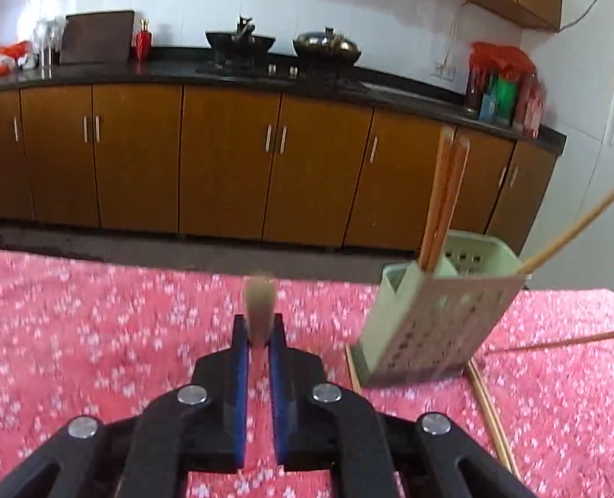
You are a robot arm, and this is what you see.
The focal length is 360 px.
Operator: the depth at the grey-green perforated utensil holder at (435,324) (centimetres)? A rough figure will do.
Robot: 28 centimetres.
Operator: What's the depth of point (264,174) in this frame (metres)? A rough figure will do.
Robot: 1.42 metres.
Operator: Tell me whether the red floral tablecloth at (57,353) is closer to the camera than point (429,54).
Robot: Yes.
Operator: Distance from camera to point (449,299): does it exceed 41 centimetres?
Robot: No.
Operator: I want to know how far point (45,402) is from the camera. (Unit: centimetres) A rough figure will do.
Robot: 21 centimetres.
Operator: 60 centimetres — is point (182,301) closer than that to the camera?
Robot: Yes.
